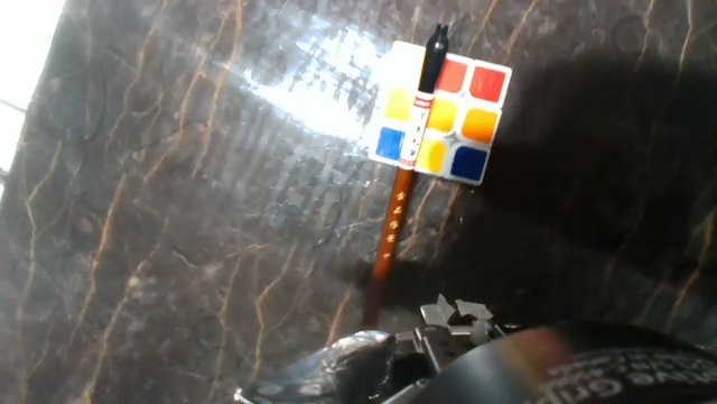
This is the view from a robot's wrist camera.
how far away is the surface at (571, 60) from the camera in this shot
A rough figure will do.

28 centimeters

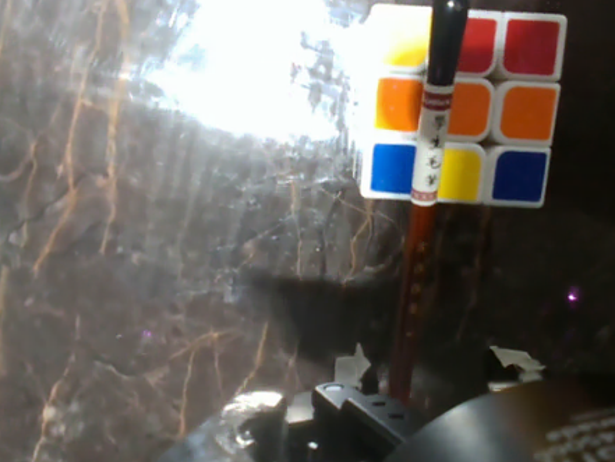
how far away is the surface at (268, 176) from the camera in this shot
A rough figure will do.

24 centimeters

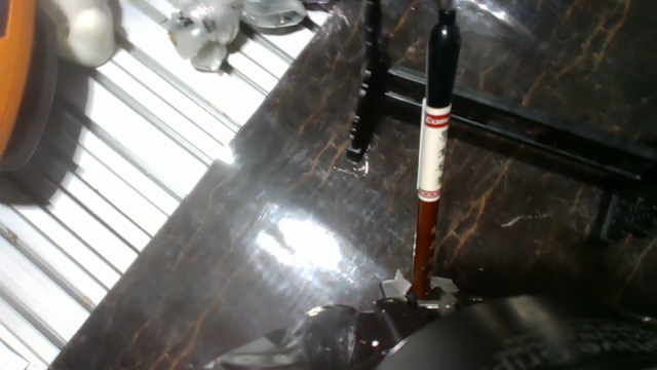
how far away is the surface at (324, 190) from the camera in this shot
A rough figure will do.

46 centimeters

